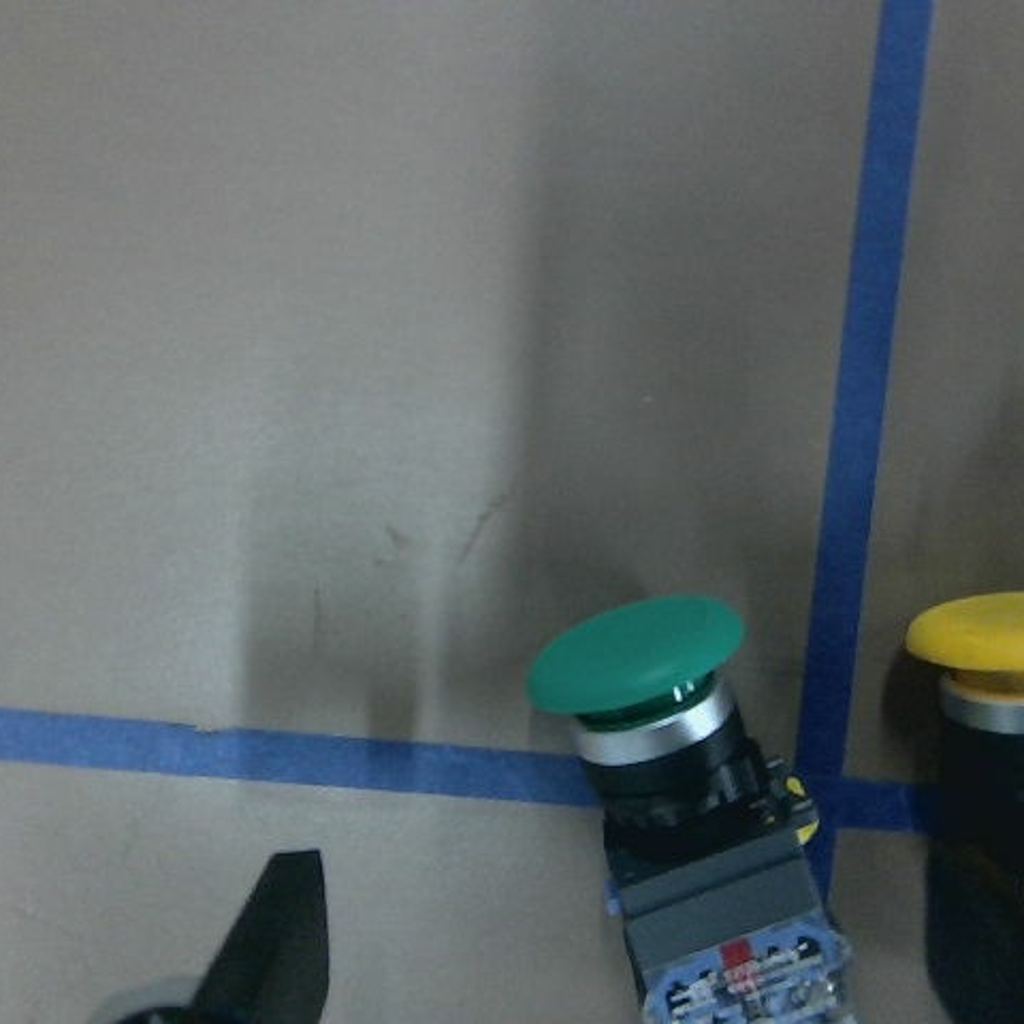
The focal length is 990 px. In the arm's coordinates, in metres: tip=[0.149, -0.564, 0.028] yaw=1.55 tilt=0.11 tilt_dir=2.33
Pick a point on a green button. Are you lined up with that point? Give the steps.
Green button: at (624, 660)
Spot straight below the gripper: (605, 837)
Offset right in the picture ~ 0.002 m
Offset up in the picture ~ 0.034 m
Picture right, in the arm's axes = (cos(yaw), sin(yaw)) = (cos(1.55), sin(1.55)) = (0.021, 1.000)
Picture up, in the arm's axes = (-sin(yaw), cos(yaw)) = (-1.000, 0.021)
Move = offset right * picture right + offset up * picture up = 0.002 * (0.021, 1.000) + 0.034 * (-1.000, 0.021) = (-0.034, 0.003) m
Goal = tip + move = (0.149, -0.564) + (-0.034, 0.003) = (0.115, -0.561) m
Distance to move = sqrt((-0.034)**2 + 0.003**2) = 0.034 m
Lined up (within 0.02 m)? 0.034 >= 0.02, so no
